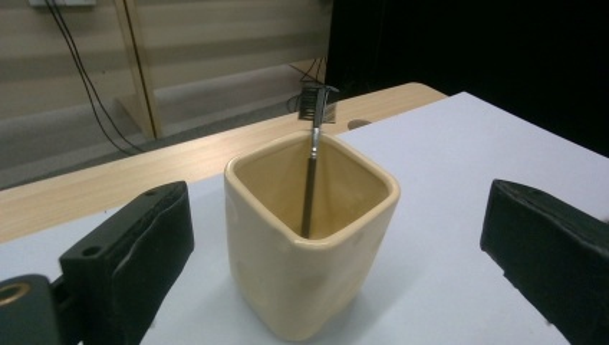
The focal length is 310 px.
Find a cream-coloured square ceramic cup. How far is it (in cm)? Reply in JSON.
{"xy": [299, 276], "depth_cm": 15.1}
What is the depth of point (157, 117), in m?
1.388
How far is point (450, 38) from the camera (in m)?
1.073
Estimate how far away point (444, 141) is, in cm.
43.4
